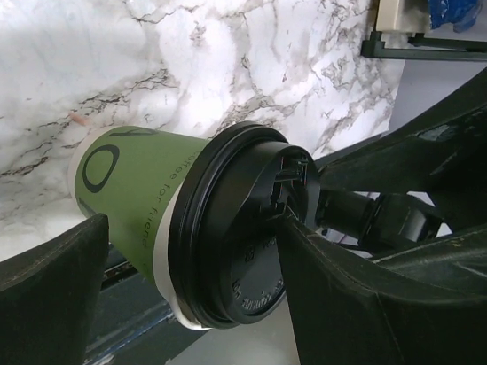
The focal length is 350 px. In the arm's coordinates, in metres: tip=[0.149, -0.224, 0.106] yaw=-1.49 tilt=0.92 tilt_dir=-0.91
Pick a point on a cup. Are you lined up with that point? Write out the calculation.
Cup: at (193, 205)
Spot straight below the gripper: (192, 220)
Gap right in the image ≈ -0.014 m
Gap up in the image ≈ 0.018 m
Image right, in the arm's axes = (cos(yaw), sin(yaw)) = (cos(-1.49), sin(-1.49)) = (0.081, -0.997)
Image up, in the arm's axes = (-sin(yaw), cos(yaw)) = (0.997, 0.081)
Move = gap right * image right + gap up * image up = -0.014 * (0.081, -0.997) + 0.018 * (0.997, 0.081) = (0.017, 0.015) m
Goal = tip + move = (0.149, -0.224) + (0.017, 0.015) = (0.166, -0.209) m
Distance to move = sqrt(0.017^2 + 0.015^2) = 0.023 m
Lined up (within 0.02 m)? 0.023 >= 0.02, so no
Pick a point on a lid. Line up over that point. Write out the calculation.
Lid: at (249, 177)
Spot straight below the gripper: (192, 220)
Gap right in the image ≈ 0.003 m
Gap up in the image ≈ 0.027 m
Image right, in the arm's axes = (cos(yaw), sin(yaw)) = (cos(-1.49), sin(-1.49)) = (0.081, -0.997)
Image up, in the arm's axes = (-sin(yaw), cos(yaw)) = (0.997, 0.081)
Move = gap right * image right + gap up * image up = 0.003 * (0.081, -0.997) + 0.027 * (0.997, 0.081) = (0.027, -0.001) m
Goal = tip + move = (0.149, -0.224) + (0.027, -0.001) = (0.176, -0.225) m
Distance to move = sqrt(0.027^2 + (-0.001)^2) = 0.027 m
Already lined up (within 0.02 m)? 0.027 >= 0.02, so no
